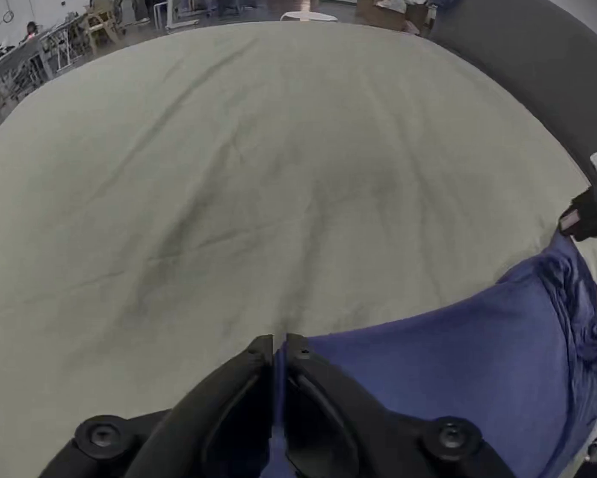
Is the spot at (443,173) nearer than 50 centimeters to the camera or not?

yes

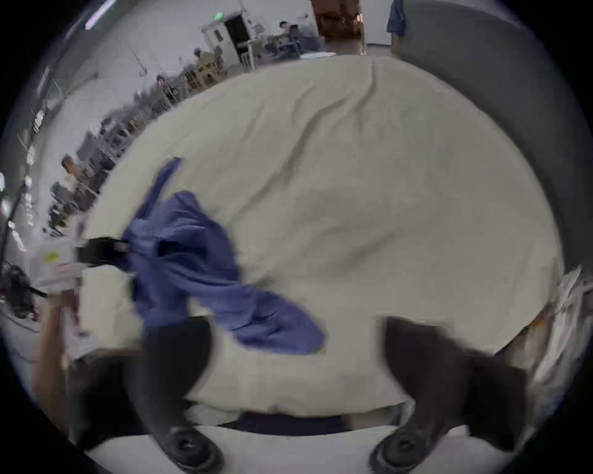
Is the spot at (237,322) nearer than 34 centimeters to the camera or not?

yes

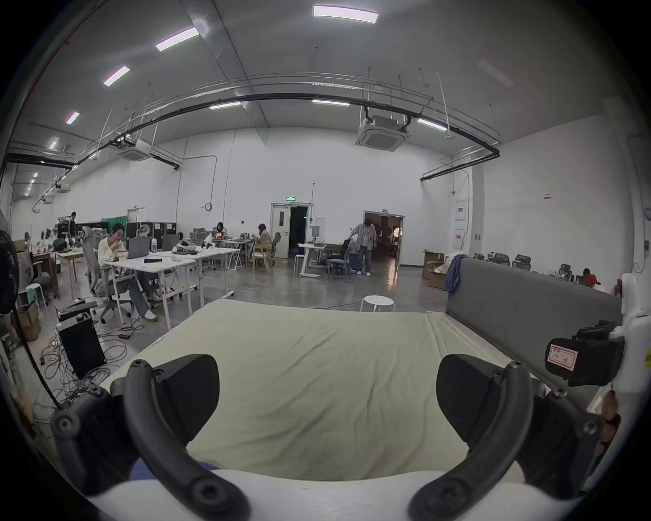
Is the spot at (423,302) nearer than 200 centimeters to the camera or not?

no

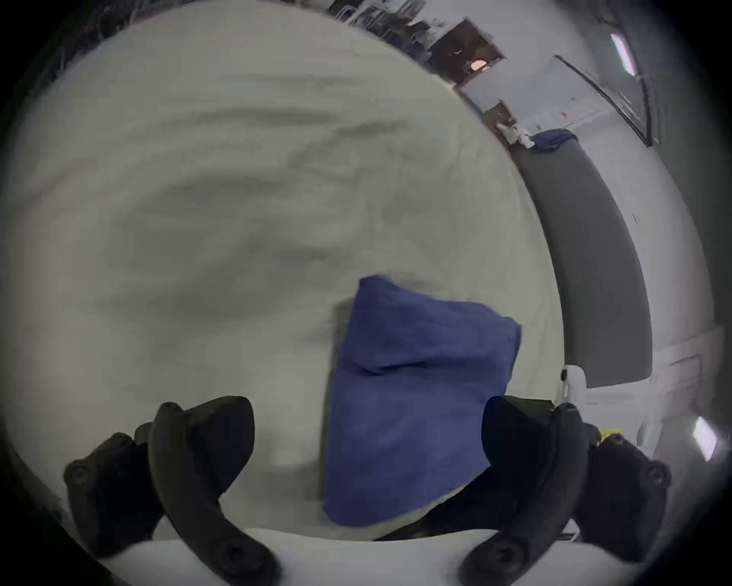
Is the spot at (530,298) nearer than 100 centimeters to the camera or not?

yes

